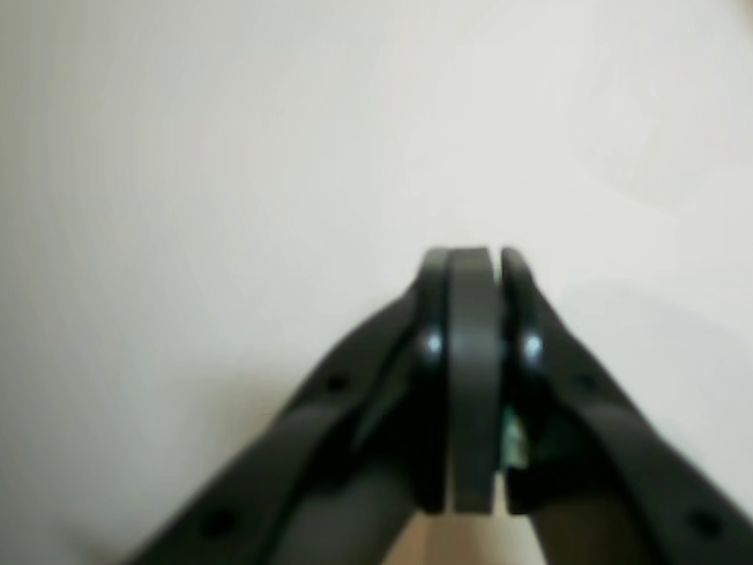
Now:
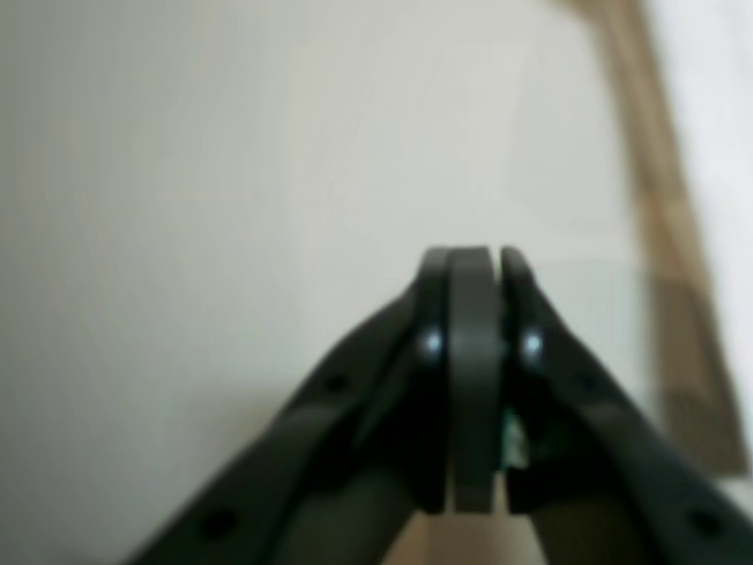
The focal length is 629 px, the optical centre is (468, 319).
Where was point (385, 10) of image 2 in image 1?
[502, 28]
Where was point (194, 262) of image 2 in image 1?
[260, 240]
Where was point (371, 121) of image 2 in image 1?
[468, 133]
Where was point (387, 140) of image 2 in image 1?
[481, 154]
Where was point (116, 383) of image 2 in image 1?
[159, 343]
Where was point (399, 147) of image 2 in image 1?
[492, 163]
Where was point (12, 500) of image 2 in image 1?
[35, 441]
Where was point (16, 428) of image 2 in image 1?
[52, 370]
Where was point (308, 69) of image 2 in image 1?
[413, 72]
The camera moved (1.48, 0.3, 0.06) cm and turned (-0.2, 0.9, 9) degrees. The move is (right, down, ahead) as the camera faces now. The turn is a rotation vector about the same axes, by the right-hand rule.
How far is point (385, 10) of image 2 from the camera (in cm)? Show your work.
Same point in image 1: (502, 28)
Lens distortion: small
Without the rotation = (502, 28) rotated by (0.2, -0.9, -9) degrees = (446, 24)
Parallax in x = 446 - 385 = 61 px
Pixels from centre = 446 - 468 = -22 px
Depth = (focal length × move right - pixels from centre × move ahead) / parallax = (629 × 1.48 - (-22) × 0.06) / 61 = (930.92 - (-1.32)) / 61 = 932.24 / 61 = 15.3 cm
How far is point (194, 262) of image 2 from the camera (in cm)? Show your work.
Same point in image 1: (260, 240)
Lens distortion: small
Without the rotation = (260, 240) rotated by (0.2, -0.9, -9) degrees = (239, 272)
Parallax in x = 239 - 194 = 45 px
Pixels from centre = 239 - 468 = -229 px
Depth = (focal length × move right - pixels from centre × move ahead) / parallax = (629 × 1.48 - (-229) × 0.06) / 45 = (930.92 - (-13.74)) / 45 = 944.66 / 45 = 21.0 cm
